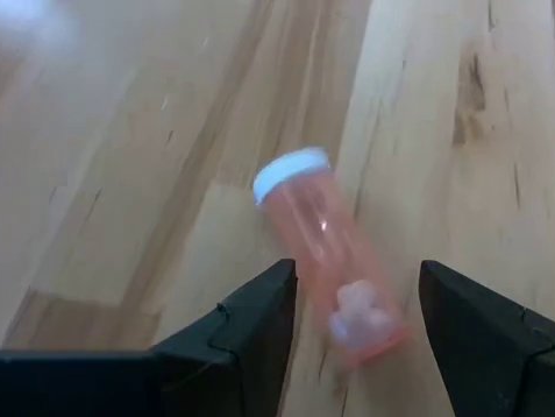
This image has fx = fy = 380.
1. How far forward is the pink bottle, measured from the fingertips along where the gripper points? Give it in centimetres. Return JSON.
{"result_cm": 1.7}
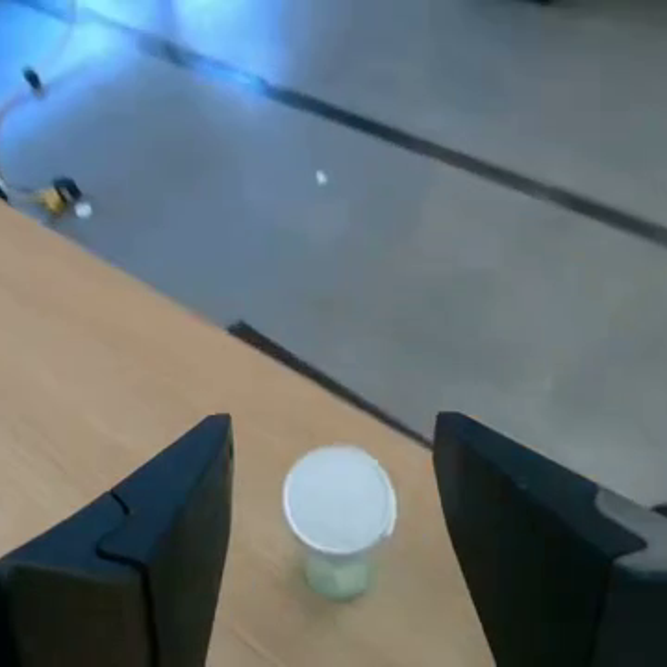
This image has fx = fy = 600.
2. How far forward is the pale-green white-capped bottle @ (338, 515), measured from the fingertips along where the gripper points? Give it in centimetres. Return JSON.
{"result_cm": 2.0}
